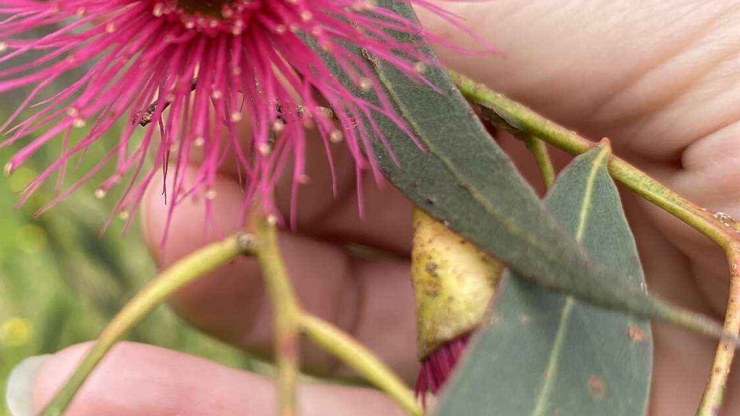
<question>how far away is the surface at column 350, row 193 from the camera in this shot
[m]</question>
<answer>approx. 0.240 meters</answer>
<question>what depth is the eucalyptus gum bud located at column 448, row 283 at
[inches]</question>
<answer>approx. 5.8 inches</answer>
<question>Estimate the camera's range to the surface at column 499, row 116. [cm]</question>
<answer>approx. 15.7 centimeters</answer>
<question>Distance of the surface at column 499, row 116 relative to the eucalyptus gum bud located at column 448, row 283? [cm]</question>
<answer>approx. 2.0 centimeters</answer>
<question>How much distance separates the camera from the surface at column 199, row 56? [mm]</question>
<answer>approx. 164 millimeters</answer>
